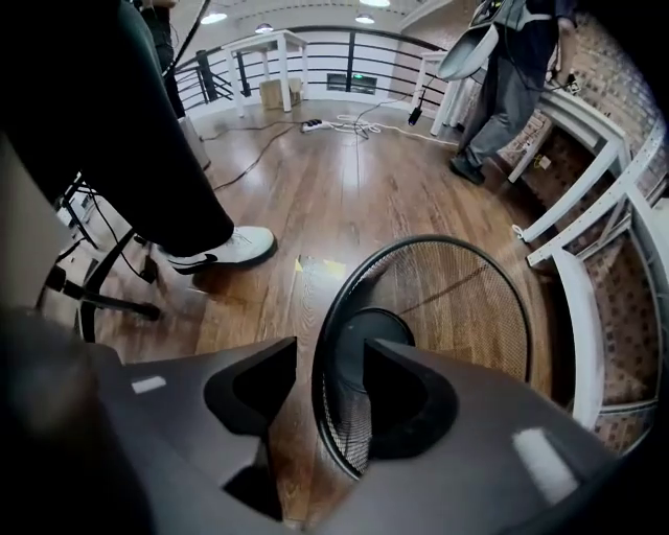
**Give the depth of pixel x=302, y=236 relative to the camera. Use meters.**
around 0.437 m

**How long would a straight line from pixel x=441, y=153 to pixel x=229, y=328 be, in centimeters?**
around 144.6 cm

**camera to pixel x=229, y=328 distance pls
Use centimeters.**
around 31.4 cm

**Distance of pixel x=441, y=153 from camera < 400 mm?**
no

